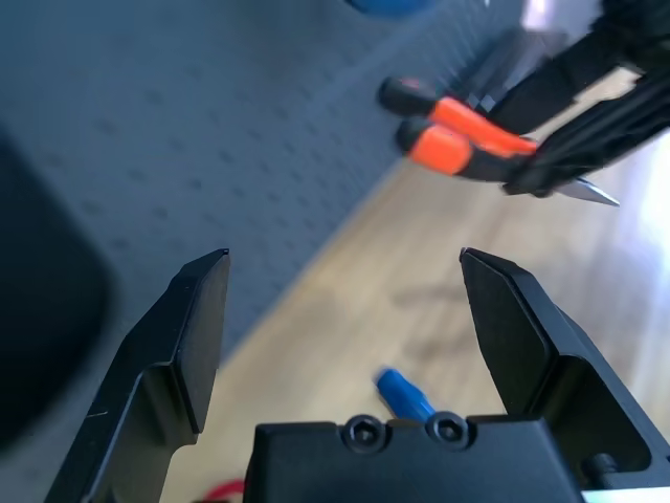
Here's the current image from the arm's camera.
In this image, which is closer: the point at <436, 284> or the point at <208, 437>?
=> point at <208, 437>
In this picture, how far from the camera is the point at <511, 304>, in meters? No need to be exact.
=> 0.10
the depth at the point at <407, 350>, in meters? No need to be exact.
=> 0.30
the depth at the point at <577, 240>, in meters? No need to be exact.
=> 0.35
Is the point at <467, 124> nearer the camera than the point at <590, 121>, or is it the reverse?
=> point at <590, 121>
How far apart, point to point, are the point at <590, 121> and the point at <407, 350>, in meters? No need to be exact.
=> 0.19
